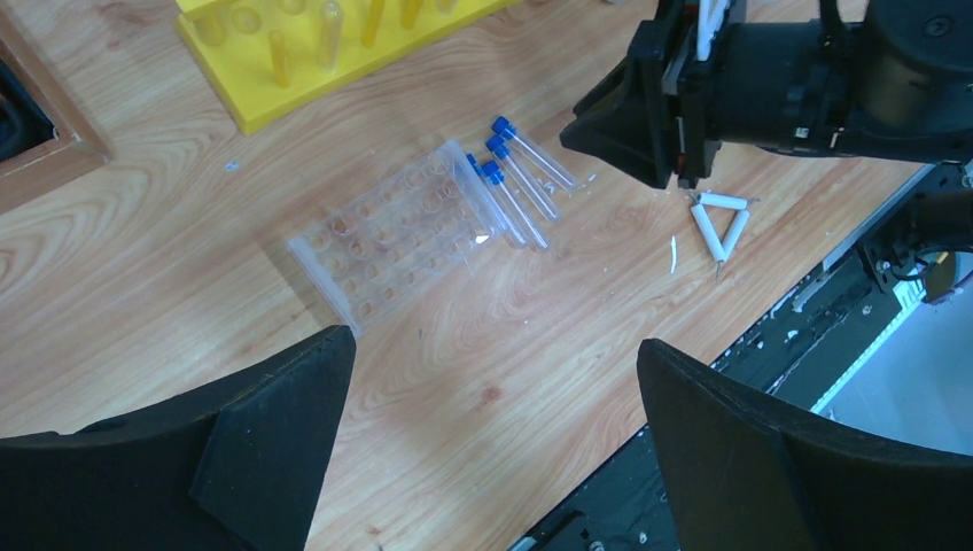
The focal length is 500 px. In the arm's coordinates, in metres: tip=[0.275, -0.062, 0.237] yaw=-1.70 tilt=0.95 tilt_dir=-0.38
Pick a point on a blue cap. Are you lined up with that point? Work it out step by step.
Blue cap: pixel (505, 129)
Where the gripper would land if it went straight down: (395, 312)
Offset right in the image ≈ 0.078 m
Offset up in the image ≈ 0.142 m
Image right, in the arm's axes = (cos(yaw), sin(yaw)) = (cos(-1.70), sin(-1.70)) = (-0.129, -0.992)
Image up, in the arm's axes = (-sin(yaw), cos(yaw)) = (0.992, -0.129)
Move = offset right × image right + offset up × image up = 0.078 × (-0.129, -0.992) + 0.142 × (0.992, -0.129) = (0.131, -0.096) m
Target = tip + move = (0.275, -0.062) + (0.131, -0.096) = (0.406, -0.158) m
Distance to move = √(0.131² + (-0.096)²) = 0.162 m
Lined up (within 0.02 m)? 0.162 ≥ 0.02, so no
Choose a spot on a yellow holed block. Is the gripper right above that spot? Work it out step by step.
Yellow holed block: pixel (224, 28)
Where the gripper would land if it went straight down: (395, 312)
Offset right in the image ≈ -0.115 m
Offset up in the image ≈ 0.179 m
Image right, in the arm's axes = (cos(yaw), sin(yaw)) = (cos(-1.70), sin(-1.70)) = (-0.129, -0.992)
Image up, in the arm's axes = (-sin(yaw), cos(yaw)) = (0.992, -0.129)
Move = offset right × image right + offset up × image up = -0.115 × (-0.129, -0.992) + 0.179 × (0.992, -0.129) = (0.192, 0.091) m
Target = tip + move = (0.275, -0.062) + (0.192, 0.091) = (0.467, 0.029) m
Distance to move = √(0.192² + 0.091²) = 0.212 m
Lined up (within 0.02 m)? 0.212 ≥ 0.02, so no
